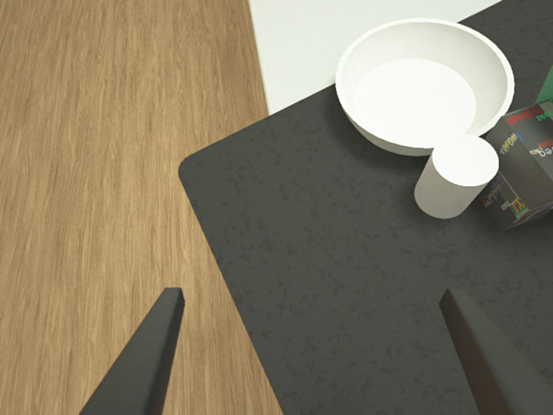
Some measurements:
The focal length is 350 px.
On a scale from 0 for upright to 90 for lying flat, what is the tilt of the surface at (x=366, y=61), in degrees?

25 degrees.

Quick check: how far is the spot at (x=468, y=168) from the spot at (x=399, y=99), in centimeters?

12 cm.

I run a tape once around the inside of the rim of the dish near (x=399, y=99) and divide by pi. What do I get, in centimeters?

13 cm.

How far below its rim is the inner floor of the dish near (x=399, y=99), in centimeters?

3 cm.

